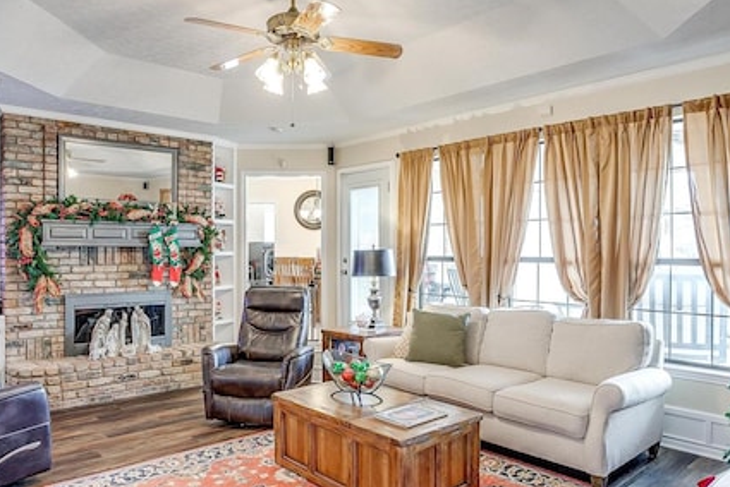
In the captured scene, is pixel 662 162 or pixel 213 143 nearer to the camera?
pixel 662 162

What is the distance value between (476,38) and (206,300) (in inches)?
158

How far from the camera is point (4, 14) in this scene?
364 cm

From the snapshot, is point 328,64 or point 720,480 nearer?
point 720,480

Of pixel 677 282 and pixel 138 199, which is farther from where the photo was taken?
pixel 138 199

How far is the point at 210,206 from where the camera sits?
6.36m

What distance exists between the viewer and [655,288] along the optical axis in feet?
13.9

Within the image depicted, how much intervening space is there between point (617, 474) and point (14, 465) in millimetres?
3604

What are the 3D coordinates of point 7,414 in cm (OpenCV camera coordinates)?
(-201, 97, 310)

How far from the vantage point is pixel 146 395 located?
5.38 m

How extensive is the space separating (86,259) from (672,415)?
17.4 ft

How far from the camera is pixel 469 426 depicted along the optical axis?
3.06 m

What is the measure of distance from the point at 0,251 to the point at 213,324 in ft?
7.45

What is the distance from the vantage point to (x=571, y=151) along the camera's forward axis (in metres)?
4.51

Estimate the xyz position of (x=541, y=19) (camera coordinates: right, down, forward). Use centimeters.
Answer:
(122, -154, 384)

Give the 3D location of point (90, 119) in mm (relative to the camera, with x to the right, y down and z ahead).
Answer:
(-2706, -1223, 5463)

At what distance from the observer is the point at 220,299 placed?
677cm

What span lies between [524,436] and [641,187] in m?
2.02

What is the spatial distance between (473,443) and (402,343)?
1566 millimetres

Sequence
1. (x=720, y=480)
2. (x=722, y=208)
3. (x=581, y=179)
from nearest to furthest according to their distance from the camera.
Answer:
(x=720, y=480)
(x=722, y=208)
(x=581, y=179)

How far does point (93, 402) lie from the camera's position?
5.06 metres

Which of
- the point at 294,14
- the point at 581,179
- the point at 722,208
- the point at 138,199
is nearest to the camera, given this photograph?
the point at 294,14

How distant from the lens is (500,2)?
372cm
